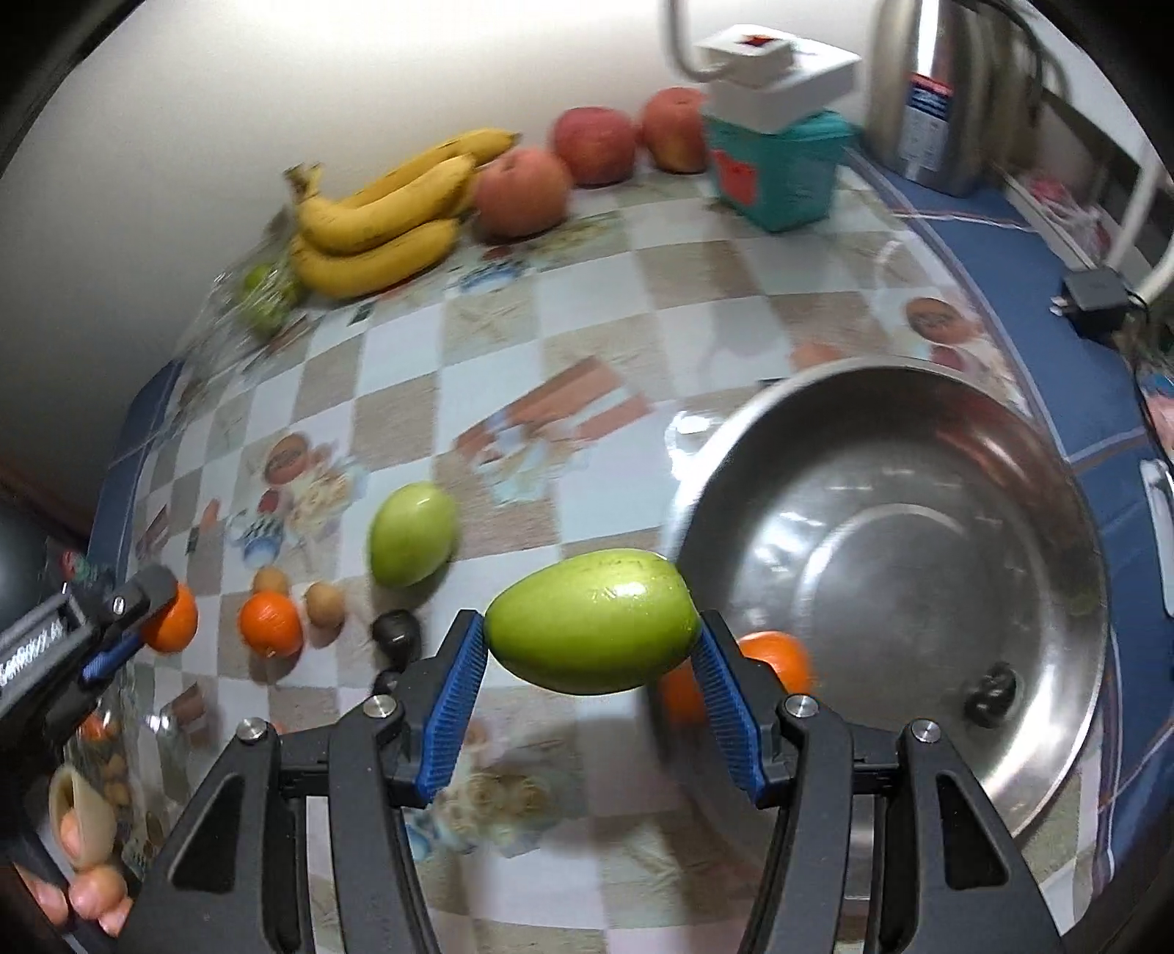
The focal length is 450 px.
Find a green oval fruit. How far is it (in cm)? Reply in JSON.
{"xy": [593, 624], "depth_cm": 9.9}
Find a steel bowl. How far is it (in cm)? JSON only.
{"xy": [874, 511], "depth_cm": 17.6}
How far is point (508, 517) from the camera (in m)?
0.216
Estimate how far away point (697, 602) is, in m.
0.168
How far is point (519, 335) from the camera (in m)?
0.255
